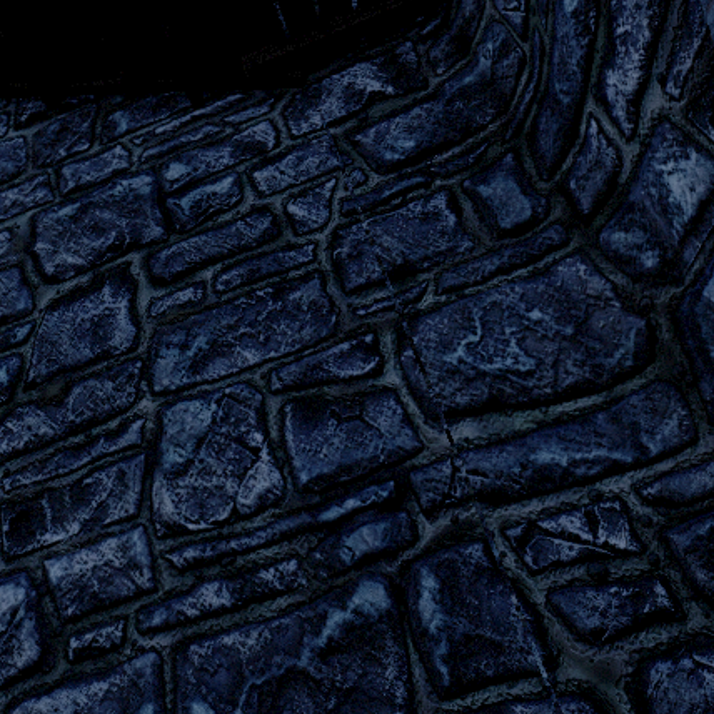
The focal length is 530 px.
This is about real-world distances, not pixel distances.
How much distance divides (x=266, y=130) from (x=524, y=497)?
322 cm

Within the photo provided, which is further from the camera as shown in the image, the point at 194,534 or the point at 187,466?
the point at 187,466

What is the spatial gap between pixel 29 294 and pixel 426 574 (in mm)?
3389

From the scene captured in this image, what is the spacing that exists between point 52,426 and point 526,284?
118 inches

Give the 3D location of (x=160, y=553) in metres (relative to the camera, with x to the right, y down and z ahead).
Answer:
(-1.04, 1.05, 2.82)

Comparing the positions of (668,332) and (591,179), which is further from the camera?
(591,179)

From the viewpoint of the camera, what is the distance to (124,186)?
4.18 m

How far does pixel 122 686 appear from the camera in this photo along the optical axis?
2574 mm

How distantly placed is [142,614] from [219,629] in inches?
17.2

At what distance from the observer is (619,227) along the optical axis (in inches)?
108

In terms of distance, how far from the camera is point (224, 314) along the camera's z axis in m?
3.42

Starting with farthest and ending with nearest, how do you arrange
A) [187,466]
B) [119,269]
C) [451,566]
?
1. [119,269]
2. [187,466]
3. [451,566]

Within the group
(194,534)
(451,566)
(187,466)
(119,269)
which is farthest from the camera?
(119,269)

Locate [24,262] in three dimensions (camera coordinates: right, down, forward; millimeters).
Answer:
(-2513, -708, 4054)

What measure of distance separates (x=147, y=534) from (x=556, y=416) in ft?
7.39

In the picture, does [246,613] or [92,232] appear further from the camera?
[92,232]

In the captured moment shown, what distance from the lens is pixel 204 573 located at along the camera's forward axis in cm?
273

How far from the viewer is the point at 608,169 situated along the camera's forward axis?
2736 mm

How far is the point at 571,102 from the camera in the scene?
9.39 ft

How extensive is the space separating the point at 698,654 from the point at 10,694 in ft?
10.6

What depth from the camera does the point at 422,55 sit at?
404 cm

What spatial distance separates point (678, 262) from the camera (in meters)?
2.43

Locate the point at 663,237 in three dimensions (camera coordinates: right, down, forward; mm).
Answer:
(1414, -549, 2474)
